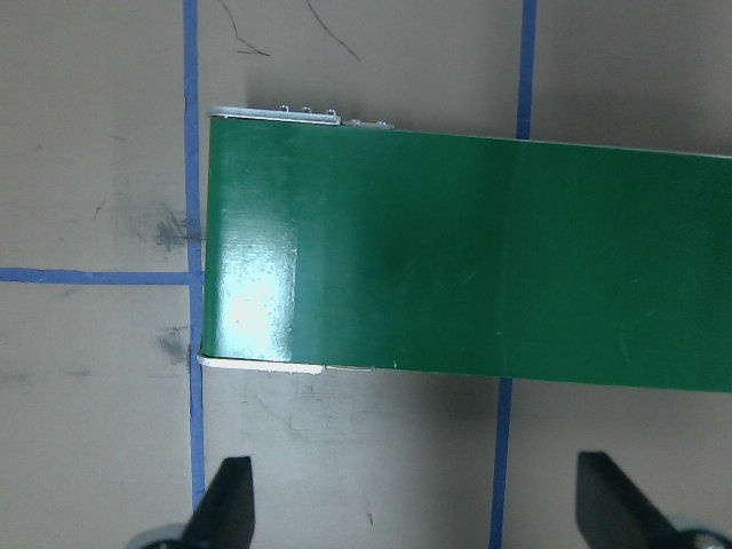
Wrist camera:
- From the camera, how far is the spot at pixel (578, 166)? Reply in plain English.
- Around 12.9 inches.
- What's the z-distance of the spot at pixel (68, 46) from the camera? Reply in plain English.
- Its depth is about 14.9 inches.
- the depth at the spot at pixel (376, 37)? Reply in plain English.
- 15.0 inches or so.
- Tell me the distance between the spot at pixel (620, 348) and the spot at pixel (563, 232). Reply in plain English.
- 3.3 inches or so.
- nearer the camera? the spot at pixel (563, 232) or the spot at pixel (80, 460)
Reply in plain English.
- Closer: the spot at pixel (563, 232)
